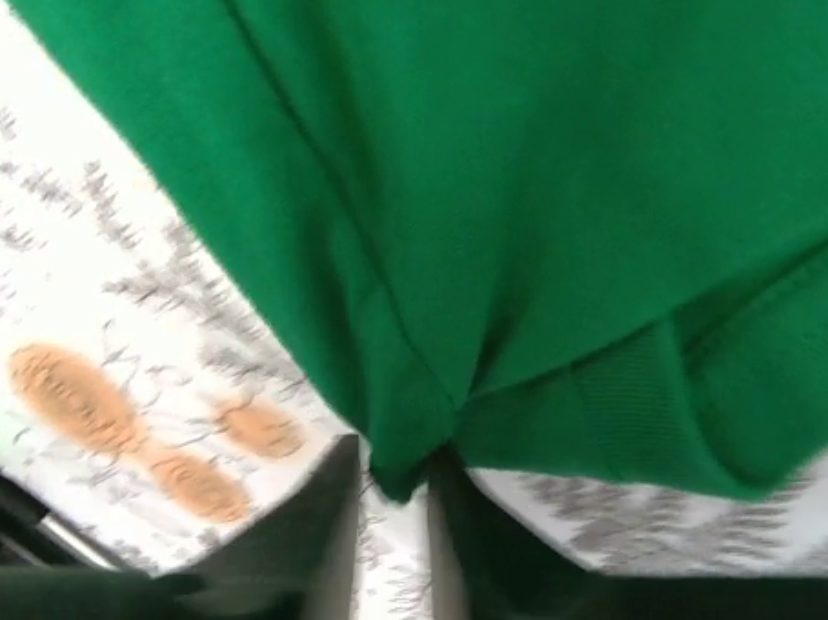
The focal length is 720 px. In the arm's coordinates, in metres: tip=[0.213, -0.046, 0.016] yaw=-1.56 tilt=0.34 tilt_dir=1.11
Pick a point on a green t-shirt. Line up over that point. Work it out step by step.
Green t-shirt: pixel (586, 186)
Spot straight below the gripper: (388, 432)
Offset right in the picture ≈ 0.031 m
Offset up in the picture ≈ 0.060 m
Picture right, in the arm's axes = (cos(yaw), sin(yaw)) = (cos(-1.56), sin(-1.56)) = (0.011, -1.000)
Picture up, in the arm's axes = (-sin(yaw), cos(yaw)) = (1.000, 0.011)
Move = offset right × picture right + offset up × picture up = 0.031 × (0.011, -1.000) + 0.060 × (1.000, 0.011) = (0.060, -0.030) m
New position = tip + move = (0.213, -0.046) + (0.060, -0.030) = (0.273, -0.076) m
Distance to move = √(0.060² + (-0.030)²) = 0.067 m
Lined up before moving (within 0.02 m)? 0.067 ≥ 0.02, so no
